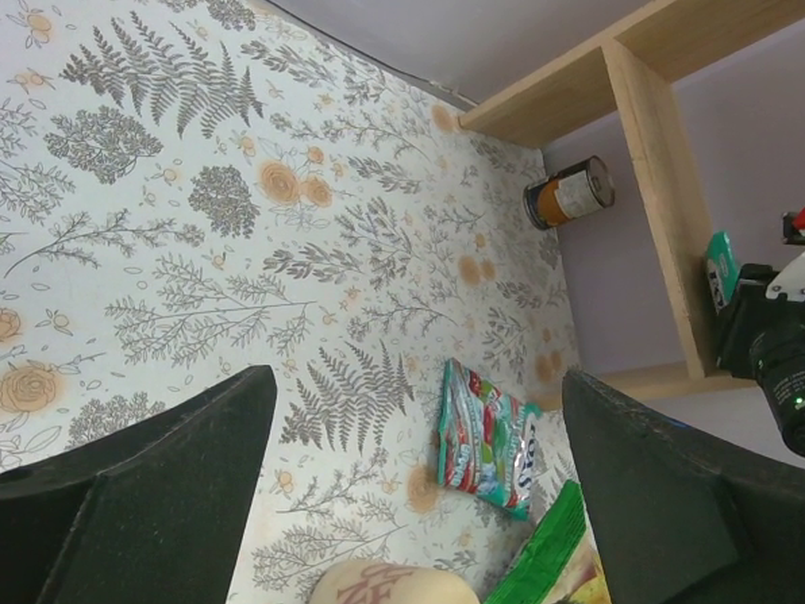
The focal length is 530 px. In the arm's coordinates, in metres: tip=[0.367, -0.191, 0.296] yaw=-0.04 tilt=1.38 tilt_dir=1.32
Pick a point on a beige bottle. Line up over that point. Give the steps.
Beige bottle: pixel (365, 597)
Spot straight below the gripper: (92, 464)
Gap right in the image ≈ 0.169 m
Gap up in the image ≈ -0.076 m
Image right, in the arm's axes = (cos(yaw), sin(yaw)) = (cos(-0.04), sin(-0.04)) = (0.999, -0.040)
Image up, in the arm's axes = (-sin(yaw), cos(yaw)) = (0.040, 0.999)
Move = gap right × image right + gap up × image up = 0.169 × (0.999, -0.040) + (-0.076) × (0.040, 0.999) = (0.166, -0.083) m
Goal = tip + move = (0.367, -0.191) + (0.166, -0.083) = (0.533, -0.274) m
Distance to move = √(0.166² + (-0.083)²) = 0.186 m
Already lined up (within 0.02 m)? 0.186 ≥ 0.02, so no
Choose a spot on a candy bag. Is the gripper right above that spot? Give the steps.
Candy bag: pixel (484, 429)
Spot straight below the gripper: (92, 464)
Gap right in the image ≈ 0.342 m
Gap up in the image ≈ 0.070 m
Image right, in the arm's axes = (cos(yaw), sin(yaw)) = (cos(-0.04), sin(-0.04)) = (0.999, -0.040)
Image up, in the arm's axes = (-sin(yaw), cos(yaw)) = (0.040, 0.999)
Move = gap right × image right + gap up × image up = 0.342 × (0.999, -0.040) + 0.070 × (0.040, 0.999) = (0.344, 0.056) m
Goal = tip + move = (0.367, -0.191) + (0.344, 0.056) = (0.711, -0.135) m
Distance to move = √(0.344² + 0.056²) = 0.349 m
Lined up (within 0.02 m)? 0.349 ≥ 0.02, so no
